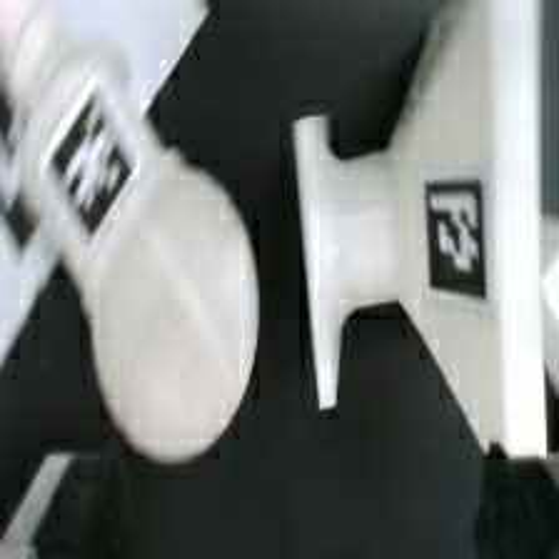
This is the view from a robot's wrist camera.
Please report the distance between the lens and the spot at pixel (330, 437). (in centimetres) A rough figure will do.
Close to 19 centimetres.
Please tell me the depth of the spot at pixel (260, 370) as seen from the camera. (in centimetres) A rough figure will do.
19 centimetres from the camera.
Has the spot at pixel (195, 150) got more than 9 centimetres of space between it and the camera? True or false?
True.
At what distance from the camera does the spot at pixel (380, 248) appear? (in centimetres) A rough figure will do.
Its depth is about 14 centimetres.
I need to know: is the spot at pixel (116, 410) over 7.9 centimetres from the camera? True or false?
True.
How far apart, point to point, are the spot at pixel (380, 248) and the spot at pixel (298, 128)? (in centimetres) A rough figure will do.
Just about 4 centimetres.
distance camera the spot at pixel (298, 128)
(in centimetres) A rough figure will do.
Estimated at 13 centimetres.
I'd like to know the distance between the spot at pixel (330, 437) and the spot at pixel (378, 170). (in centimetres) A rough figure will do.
Estimated: 9 centimetres.
